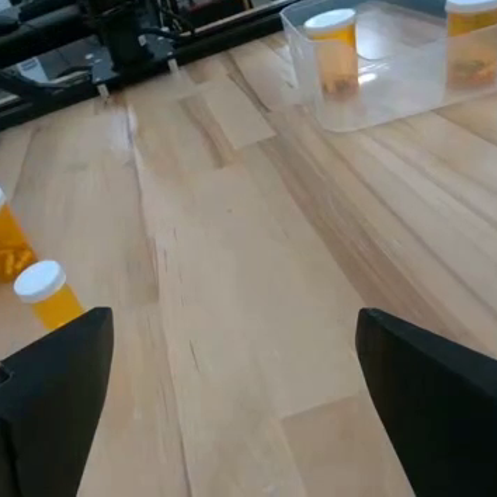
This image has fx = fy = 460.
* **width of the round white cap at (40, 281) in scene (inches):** 1.0
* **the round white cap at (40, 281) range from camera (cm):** 24.0
